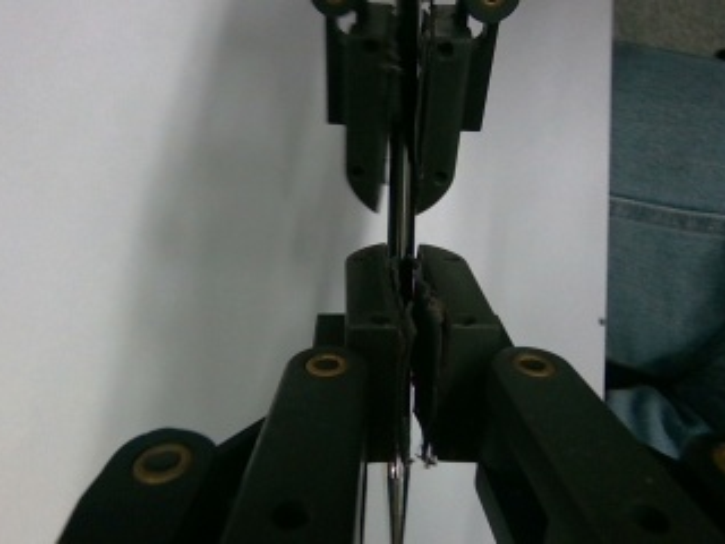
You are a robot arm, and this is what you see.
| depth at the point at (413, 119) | 0.094m |
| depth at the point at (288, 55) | 0.208m |
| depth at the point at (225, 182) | 0.196m |
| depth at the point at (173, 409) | 0.177m |
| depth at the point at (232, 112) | 0.203m |
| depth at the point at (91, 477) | 0.173m |
